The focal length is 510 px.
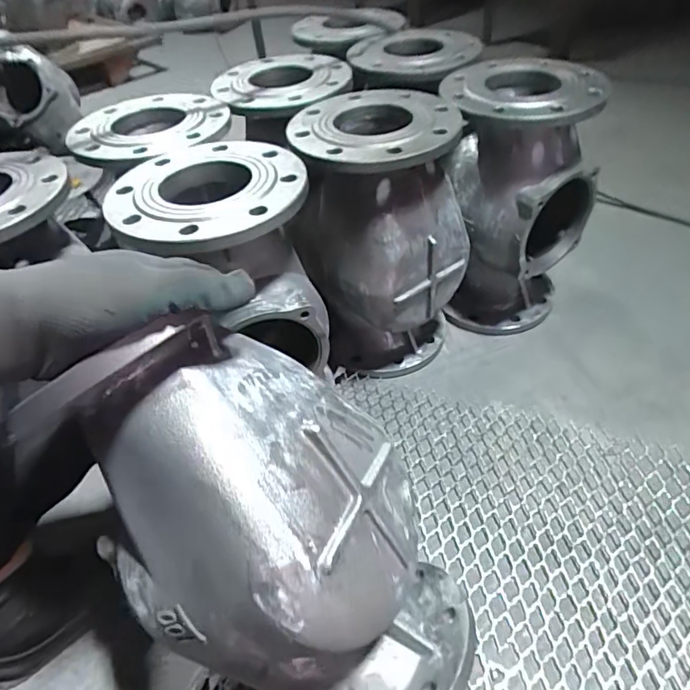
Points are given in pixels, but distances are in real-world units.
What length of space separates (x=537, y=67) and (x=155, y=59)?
6.397 feet

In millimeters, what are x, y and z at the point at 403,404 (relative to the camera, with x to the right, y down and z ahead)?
(88, 90, 776)

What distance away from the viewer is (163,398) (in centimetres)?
34.2

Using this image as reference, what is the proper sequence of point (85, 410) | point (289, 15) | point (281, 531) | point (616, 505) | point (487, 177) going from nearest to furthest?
point (281, 531) → point (85, 410) → point (616, 505) → point (487, 177) → point (289, 15)

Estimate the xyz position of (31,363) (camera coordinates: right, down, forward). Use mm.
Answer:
(-182, 10, 295)

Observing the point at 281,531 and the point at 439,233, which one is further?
the point at 439,233

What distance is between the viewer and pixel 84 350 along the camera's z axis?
299mm

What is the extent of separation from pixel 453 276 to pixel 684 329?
406 mm

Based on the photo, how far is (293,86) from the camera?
2.427ft

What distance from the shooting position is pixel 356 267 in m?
0.677

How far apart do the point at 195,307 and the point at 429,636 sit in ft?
1.138

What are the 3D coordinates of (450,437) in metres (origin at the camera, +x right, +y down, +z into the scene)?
(0.150, 0.132, 0.726)

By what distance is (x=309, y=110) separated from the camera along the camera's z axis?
0.671 m

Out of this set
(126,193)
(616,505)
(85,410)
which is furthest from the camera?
(616,505)

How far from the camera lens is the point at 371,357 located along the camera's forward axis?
831mm

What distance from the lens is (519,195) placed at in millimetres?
677

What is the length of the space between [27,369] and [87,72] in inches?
91.00

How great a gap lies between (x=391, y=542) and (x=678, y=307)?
722 millimetres

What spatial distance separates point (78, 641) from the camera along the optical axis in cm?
57.7

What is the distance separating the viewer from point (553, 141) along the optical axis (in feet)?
2.170

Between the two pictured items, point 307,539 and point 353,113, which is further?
point 353,113

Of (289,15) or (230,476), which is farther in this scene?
(289,15)

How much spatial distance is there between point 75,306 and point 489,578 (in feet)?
1.741
